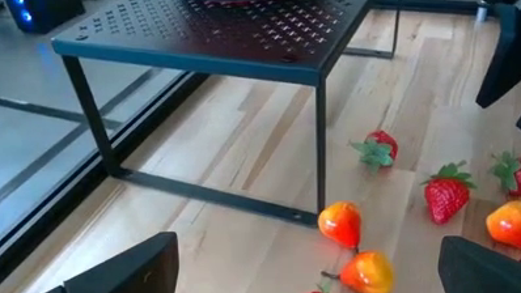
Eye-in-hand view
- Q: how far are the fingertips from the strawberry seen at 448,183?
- 25.1cm
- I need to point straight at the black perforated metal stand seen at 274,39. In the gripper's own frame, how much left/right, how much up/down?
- 1.1cm to the left / 5.2cm up
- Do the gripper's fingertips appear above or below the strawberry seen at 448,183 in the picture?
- below
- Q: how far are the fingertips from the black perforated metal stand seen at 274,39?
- 21.5cm
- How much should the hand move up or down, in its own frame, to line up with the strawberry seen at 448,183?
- 5.3cm down
